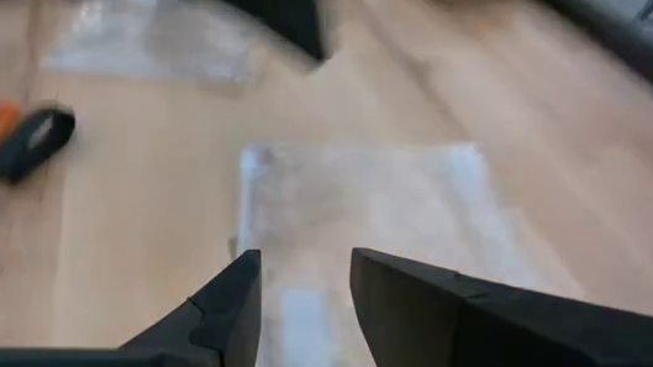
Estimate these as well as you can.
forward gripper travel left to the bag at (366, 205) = 126 millimeters
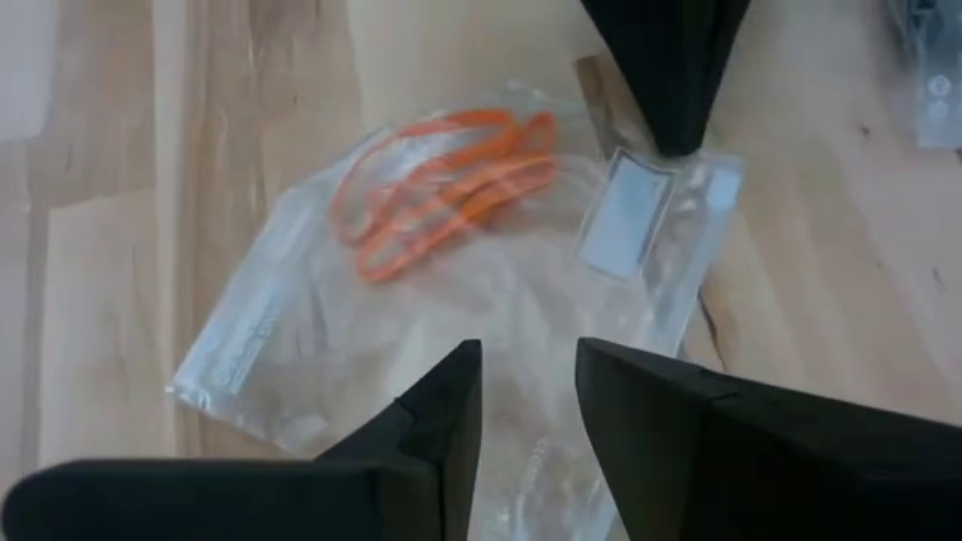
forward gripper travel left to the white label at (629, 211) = 86 millimeters
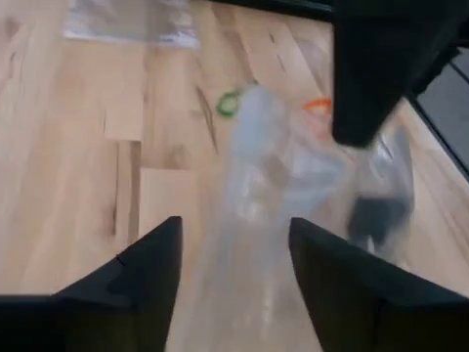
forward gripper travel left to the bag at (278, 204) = 156 millimeters
